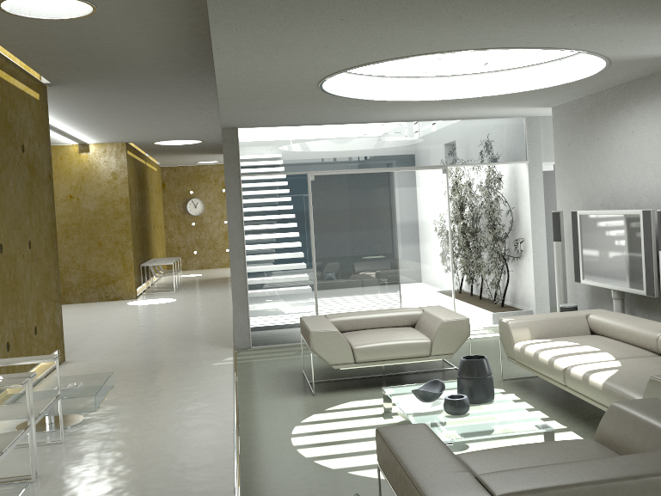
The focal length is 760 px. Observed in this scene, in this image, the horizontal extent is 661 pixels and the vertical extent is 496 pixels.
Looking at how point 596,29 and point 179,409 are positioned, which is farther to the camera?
point 179,409

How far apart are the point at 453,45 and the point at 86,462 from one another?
380cm

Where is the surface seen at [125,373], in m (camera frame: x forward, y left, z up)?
(8.37, 2.21, -1.35)

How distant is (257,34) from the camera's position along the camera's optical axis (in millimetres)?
4562

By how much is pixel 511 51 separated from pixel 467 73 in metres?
0.89

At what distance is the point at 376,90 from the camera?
7.51 meters

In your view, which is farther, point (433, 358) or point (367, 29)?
point (433, 358)

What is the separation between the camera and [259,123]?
901 cm

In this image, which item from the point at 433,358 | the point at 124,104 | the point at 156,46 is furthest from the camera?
the point at 124,104

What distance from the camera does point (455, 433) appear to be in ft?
15.5

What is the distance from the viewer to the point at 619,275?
7196mm

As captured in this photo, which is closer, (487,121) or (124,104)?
(487,121)

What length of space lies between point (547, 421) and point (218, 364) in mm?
4134

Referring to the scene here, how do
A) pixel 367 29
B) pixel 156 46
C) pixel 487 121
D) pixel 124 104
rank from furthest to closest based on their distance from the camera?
pixel 124 104, pixel 487 121, pixel 156 46, pixel 367 29

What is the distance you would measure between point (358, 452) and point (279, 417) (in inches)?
46.6

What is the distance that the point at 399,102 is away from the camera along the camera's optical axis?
7855mm

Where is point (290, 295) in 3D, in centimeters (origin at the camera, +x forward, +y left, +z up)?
(949, 49, -58)

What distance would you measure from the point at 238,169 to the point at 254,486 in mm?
5329

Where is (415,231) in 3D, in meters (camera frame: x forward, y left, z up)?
(9.62, -1.08, 0.21)

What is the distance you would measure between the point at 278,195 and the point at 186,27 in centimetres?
308

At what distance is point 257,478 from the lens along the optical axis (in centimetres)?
477

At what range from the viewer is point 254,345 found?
31.0 ft

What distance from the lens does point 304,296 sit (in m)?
9.52
